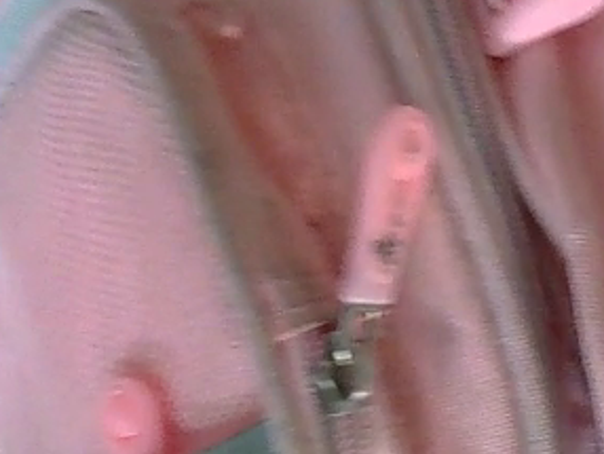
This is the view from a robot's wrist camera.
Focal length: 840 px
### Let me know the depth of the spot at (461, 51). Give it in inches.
~5 in

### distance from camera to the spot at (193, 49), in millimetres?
~152 mm

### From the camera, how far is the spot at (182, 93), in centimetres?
~15 cm

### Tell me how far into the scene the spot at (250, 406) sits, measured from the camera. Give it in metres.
~0.14 m

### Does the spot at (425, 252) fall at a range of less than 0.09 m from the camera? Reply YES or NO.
NO

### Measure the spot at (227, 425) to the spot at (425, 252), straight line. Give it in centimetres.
~5 cm

